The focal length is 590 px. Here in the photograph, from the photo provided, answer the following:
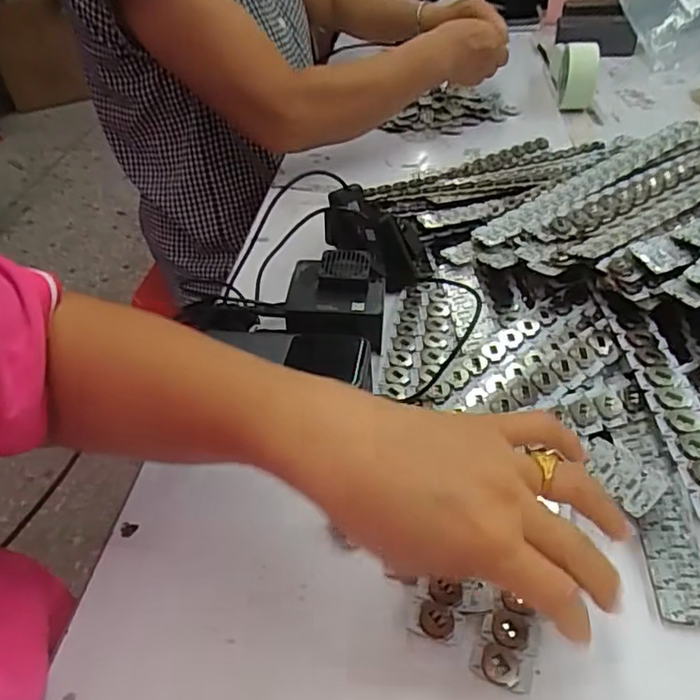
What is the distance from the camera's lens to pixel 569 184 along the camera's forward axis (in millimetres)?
544

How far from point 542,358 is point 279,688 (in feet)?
0.88

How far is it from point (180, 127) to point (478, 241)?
18.02 inches

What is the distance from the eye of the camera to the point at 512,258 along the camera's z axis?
501 millimetres

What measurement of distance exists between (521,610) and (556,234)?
307mm

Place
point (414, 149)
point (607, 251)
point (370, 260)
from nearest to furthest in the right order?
point (607, 251), point (370, 260), point (414, 149)

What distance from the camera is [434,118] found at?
0.83m

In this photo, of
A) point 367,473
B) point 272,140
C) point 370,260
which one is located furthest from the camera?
point 272,140

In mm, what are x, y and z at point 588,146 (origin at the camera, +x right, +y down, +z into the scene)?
(303, -257, 758)

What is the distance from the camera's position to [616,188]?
1.732 ft

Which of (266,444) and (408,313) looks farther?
(408,313)

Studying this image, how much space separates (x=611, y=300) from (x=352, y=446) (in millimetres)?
275

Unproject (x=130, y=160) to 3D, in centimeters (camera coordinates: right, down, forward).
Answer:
(-30.6, -26.3, 82.9)

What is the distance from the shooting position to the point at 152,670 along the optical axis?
0.31m

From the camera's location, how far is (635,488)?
13.47 inches

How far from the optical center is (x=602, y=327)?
1.405 feet

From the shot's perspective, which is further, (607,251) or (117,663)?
(607,251)

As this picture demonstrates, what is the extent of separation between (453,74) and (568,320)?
0.47 m

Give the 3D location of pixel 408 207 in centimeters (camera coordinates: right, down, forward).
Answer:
(5.9, -14.2, 59.6)

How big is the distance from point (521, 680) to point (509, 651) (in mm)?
14

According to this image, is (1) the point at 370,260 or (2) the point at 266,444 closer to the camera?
(2) the point at 266,444

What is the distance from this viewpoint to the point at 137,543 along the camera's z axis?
14.48 inches

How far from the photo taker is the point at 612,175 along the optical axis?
544mm
